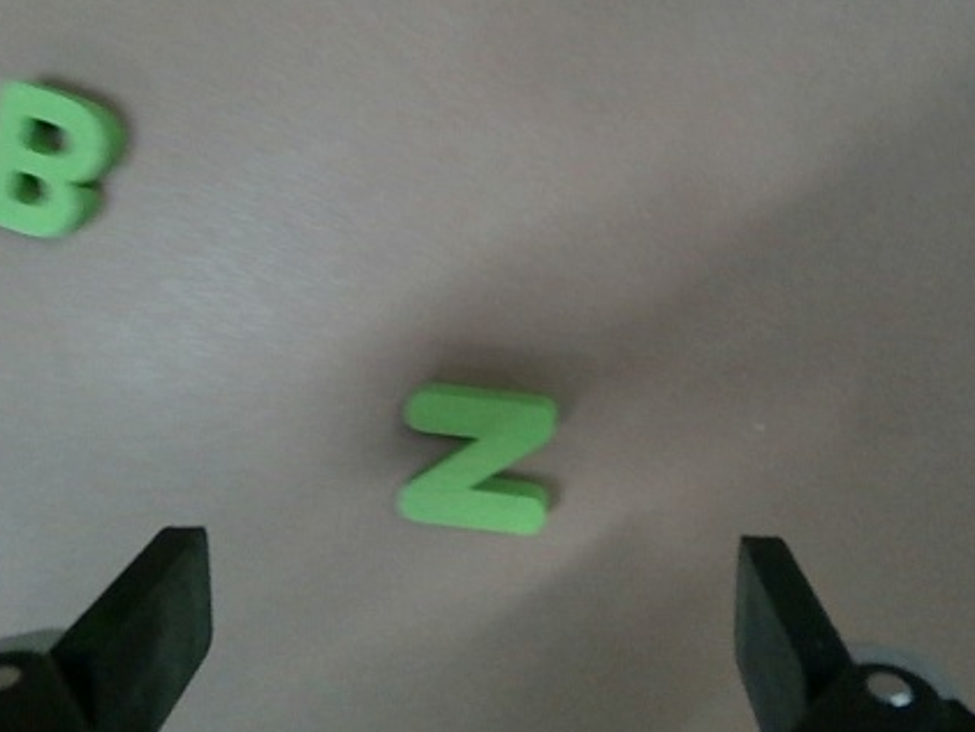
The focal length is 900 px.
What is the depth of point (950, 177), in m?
0.19
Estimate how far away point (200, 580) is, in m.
0.15
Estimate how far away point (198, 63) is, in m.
0.19
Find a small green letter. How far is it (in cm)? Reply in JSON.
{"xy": [52, 142], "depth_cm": 19.5}
